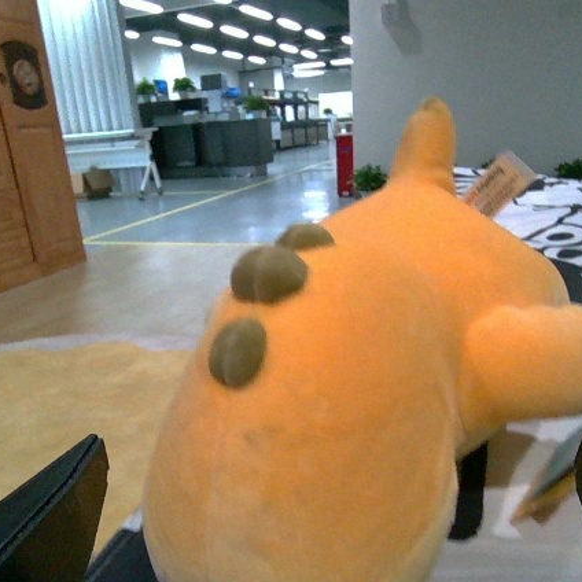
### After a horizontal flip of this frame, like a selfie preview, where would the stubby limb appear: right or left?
Left

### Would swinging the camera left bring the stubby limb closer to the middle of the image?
No

